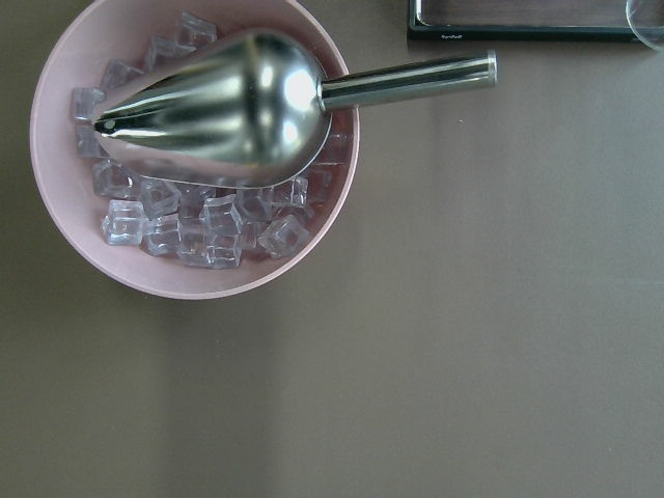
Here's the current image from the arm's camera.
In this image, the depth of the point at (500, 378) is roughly 15 inches.
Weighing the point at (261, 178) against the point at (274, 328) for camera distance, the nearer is the point at (261, 178).
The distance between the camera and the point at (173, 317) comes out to 15 inches.
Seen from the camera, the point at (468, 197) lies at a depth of 15 inches.
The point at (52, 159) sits 12 inches from the camera.
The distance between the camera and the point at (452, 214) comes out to 15 inches.
